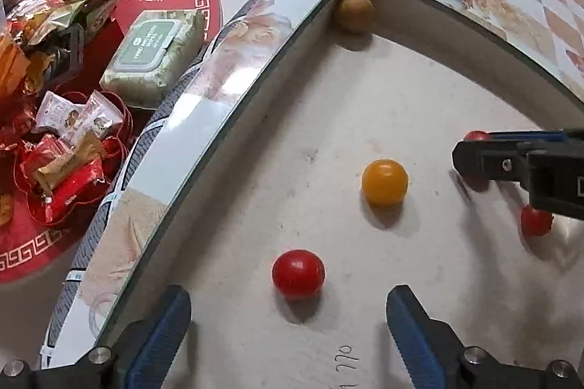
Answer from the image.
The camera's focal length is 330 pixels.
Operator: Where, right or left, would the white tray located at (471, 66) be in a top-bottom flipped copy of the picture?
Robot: right
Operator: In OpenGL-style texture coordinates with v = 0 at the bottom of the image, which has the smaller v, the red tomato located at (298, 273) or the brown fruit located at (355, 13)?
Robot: the red tomato
